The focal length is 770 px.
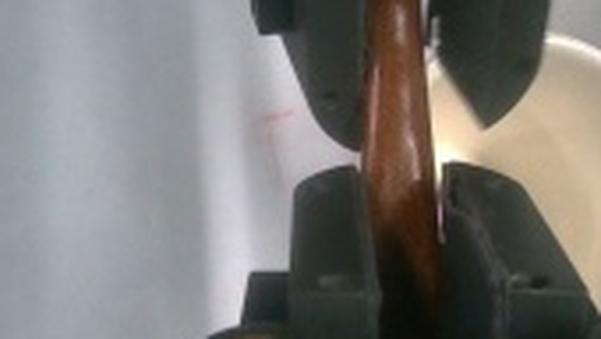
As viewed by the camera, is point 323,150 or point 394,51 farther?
point 323,150

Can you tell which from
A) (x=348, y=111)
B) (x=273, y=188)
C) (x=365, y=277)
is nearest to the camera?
(x=365, y=277)

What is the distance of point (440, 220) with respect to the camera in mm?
95

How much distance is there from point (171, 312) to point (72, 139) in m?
0.05

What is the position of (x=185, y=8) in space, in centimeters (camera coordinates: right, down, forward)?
(-3.3, -4.6, 22.3)

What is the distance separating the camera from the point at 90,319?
0.646 ft

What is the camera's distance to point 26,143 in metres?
0.21

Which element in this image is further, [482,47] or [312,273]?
[482,47]

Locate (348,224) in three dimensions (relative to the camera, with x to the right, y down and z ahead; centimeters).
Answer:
(0.6, 0.6, 8.8)

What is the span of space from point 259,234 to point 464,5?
0.372 feet

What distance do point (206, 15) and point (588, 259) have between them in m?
0.12

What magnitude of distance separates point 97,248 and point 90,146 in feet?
0.09

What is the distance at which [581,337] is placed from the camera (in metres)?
0.07

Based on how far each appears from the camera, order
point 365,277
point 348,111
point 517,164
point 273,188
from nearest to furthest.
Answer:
point 365,277
point 348,111
point 517,164
point 273,188

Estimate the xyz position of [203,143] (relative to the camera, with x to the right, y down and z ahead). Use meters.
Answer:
(-0.026, -0.007, 0.213)

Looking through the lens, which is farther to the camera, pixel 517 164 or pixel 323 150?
pixel 323 150

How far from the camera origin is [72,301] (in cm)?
19.7

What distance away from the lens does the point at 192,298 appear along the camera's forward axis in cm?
20.1

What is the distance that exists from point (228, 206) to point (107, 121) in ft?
0.13

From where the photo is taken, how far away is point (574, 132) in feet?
0.56

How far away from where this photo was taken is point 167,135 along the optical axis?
21.3 centimetres

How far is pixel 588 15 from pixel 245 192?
0.12 m

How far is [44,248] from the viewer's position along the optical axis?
0.20 metres
